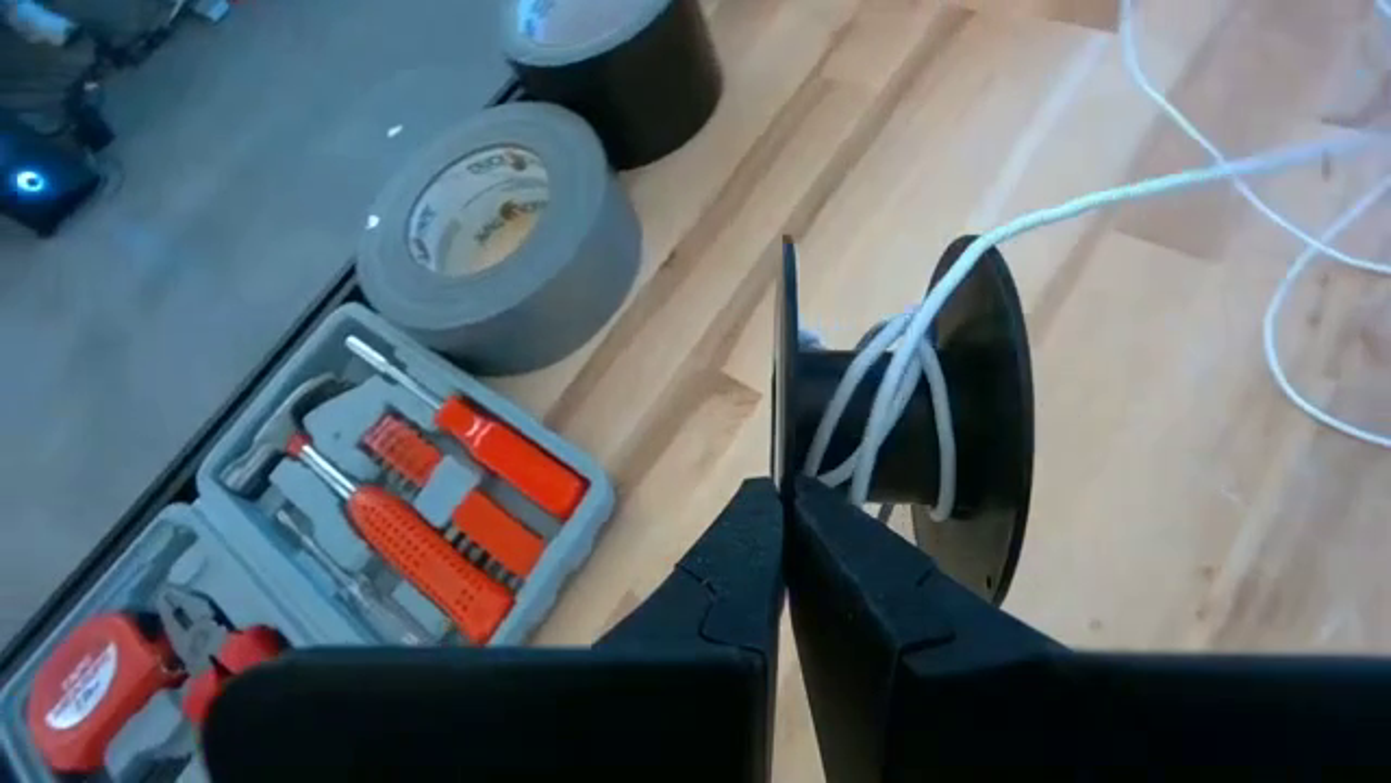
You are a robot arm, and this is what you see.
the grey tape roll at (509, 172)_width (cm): 12.7
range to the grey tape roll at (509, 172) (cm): 36.9
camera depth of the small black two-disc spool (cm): 12.8
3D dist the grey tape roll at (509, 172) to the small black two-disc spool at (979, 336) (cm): 30.5
